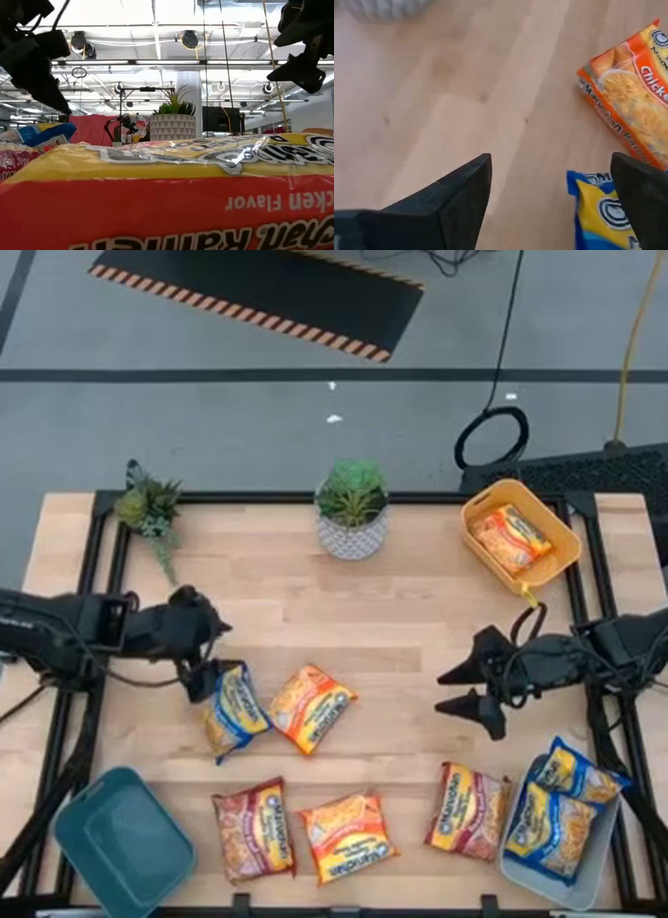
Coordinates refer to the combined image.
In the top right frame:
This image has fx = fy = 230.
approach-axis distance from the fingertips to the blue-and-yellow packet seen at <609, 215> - 1.2 centimeters.
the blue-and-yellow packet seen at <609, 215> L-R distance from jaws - 3.7 centimeters to the right.
